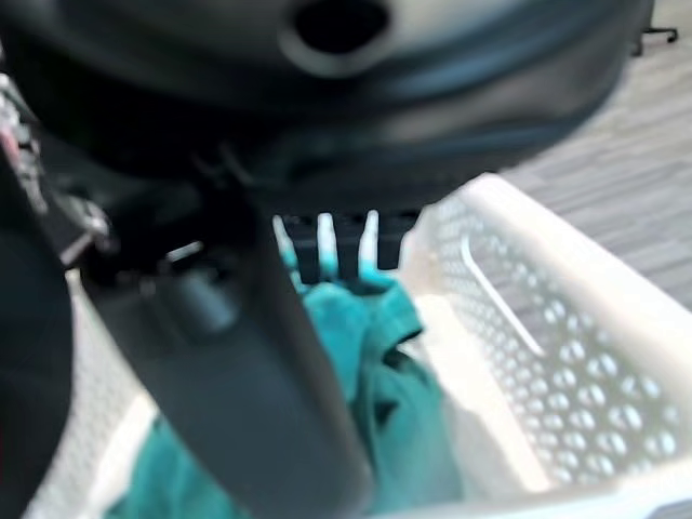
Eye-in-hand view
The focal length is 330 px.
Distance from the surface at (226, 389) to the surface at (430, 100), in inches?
4.0 inches.

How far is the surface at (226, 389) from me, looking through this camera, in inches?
4.2 inches.

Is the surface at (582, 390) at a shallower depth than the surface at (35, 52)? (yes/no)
No.

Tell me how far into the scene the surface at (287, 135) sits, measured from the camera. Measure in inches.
2.7 inches.

